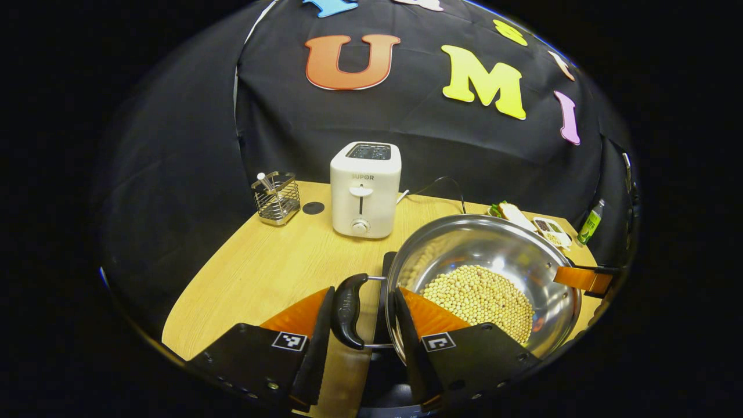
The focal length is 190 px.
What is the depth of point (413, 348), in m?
0.065
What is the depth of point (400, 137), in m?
0.534
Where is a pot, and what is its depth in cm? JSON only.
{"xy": [462, 240], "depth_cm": 22.9}
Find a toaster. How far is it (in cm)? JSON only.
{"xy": [367, 164], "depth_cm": 27.7}
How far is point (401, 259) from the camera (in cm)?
16.7
